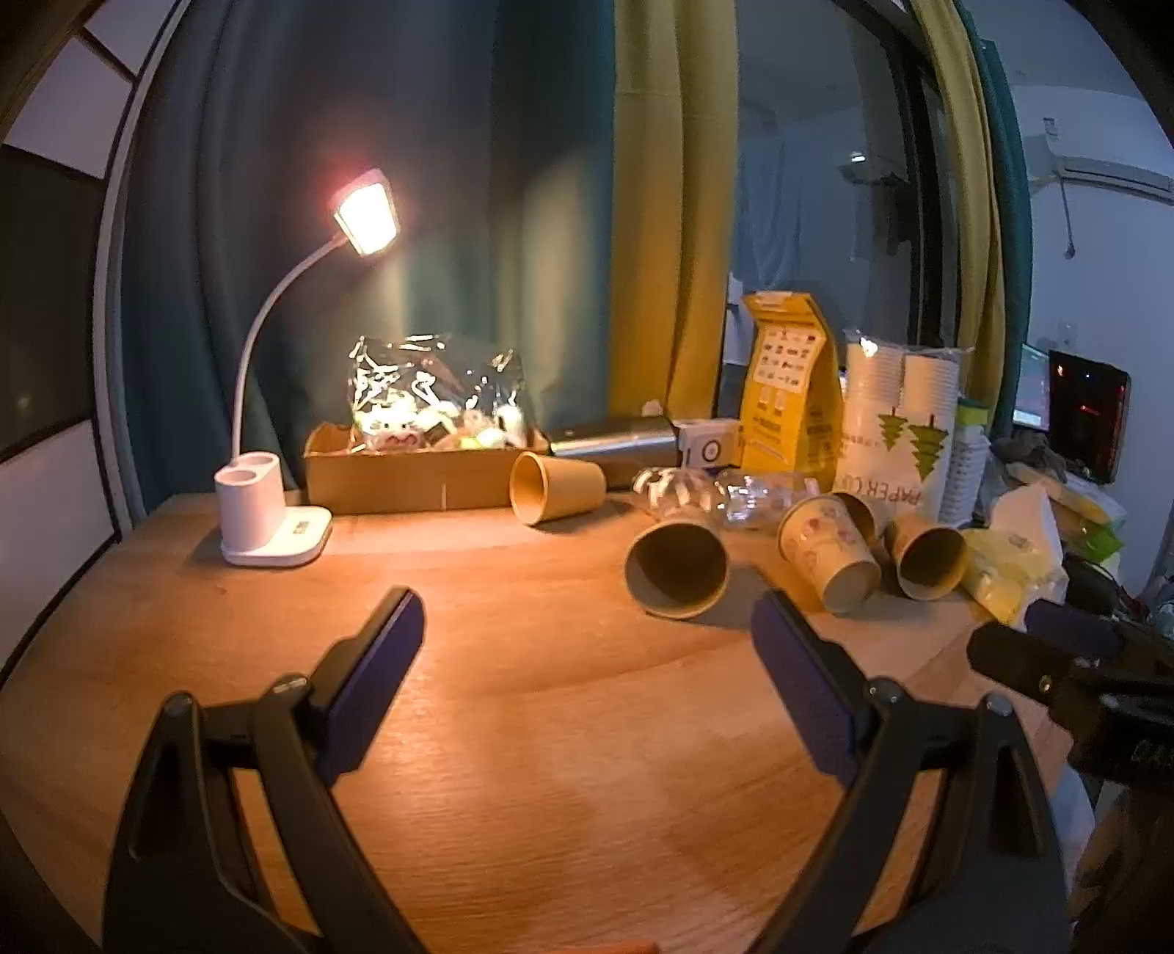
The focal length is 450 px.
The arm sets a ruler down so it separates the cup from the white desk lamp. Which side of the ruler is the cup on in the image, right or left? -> right
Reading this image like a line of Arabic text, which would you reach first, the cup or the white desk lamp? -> the cup
